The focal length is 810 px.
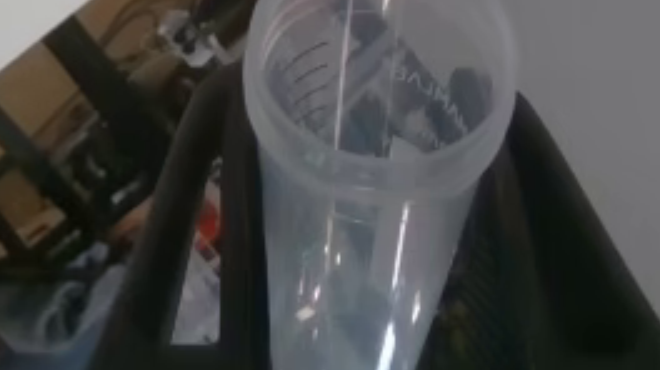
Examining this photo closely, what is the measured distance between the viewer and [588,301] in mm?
85

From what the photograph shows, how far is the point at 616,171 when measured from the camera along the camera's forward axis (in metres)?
0.47

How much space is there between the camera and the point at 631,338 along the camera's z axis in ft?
0.27

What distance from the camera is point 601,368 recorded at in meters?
0.08

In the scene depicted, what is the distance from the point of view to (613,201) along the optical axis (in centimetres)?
48.0

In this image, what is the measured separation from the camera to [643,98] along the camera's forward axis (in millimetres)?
444

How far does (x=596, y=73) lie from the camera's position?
456mm

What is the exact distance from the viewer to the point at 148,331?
0.08 meters

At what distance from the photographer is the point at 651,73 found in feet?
1.43
